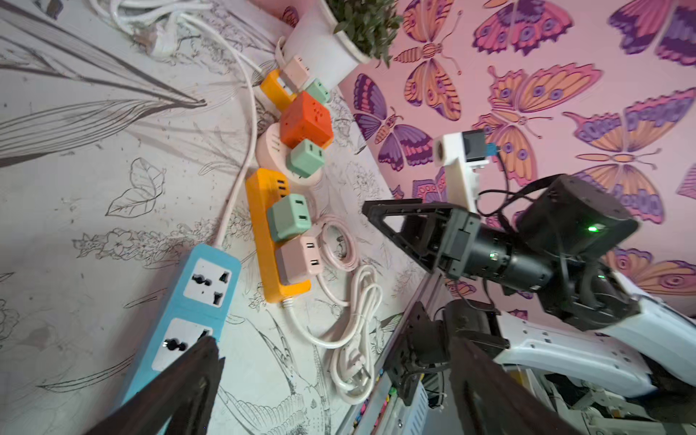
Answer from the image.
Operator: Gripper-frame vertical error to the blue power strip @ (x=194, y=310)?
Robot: 7.1 centimetres down.
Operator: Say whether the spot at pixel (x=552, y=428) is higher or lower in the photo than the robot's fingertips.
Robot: Lower.
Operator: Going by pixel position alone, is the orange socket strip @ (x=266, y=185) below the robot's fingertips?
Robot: No.
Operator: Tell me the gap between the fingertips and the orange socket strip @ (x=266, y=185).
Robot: 25.2 centimetres.
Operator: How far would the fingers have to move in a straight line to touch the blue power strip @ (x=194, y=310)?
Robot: 16.1 centimetres.
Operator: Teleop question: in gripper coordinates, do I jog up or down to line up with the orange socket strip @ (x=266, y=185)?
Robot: Down.
